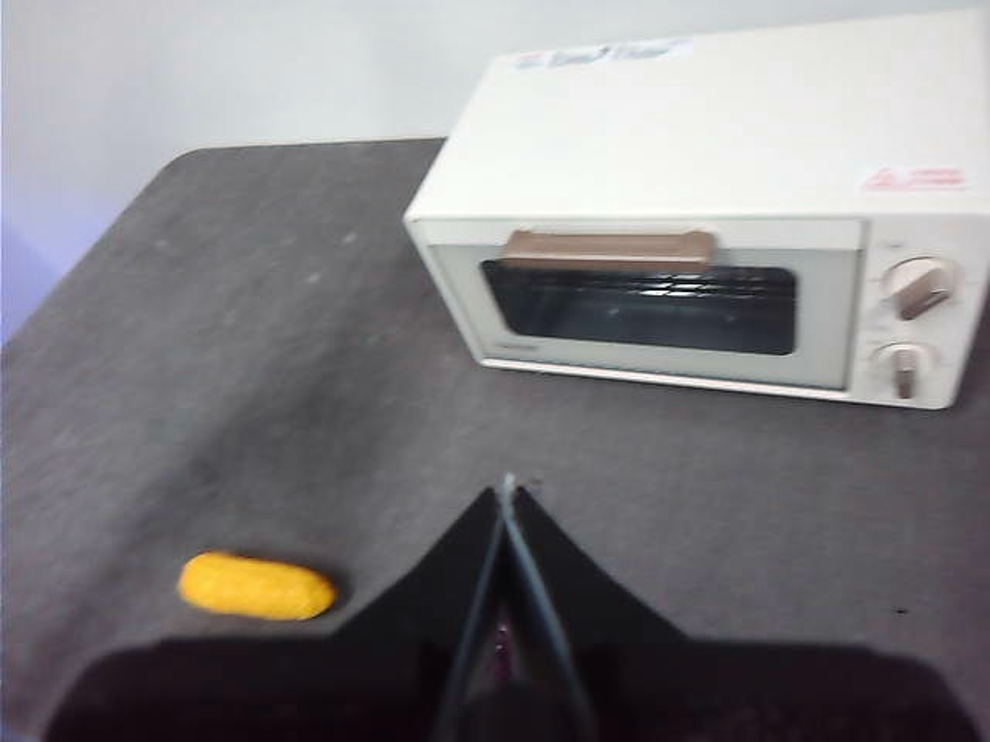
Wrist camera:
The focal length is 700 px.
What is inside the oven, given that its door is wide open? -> The oven door is actually closed.
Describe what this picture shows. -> A toaster oven and a toy-like ear of corn sit on a dark grey surface, with the dark jaws of a gripper in the foreground.
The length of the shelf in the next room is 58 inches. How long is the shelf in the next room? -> The shelf in the next room is 58 inches long.
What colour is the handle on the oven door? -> Brown
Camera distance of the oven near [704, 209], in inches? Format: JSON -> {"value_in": 16}
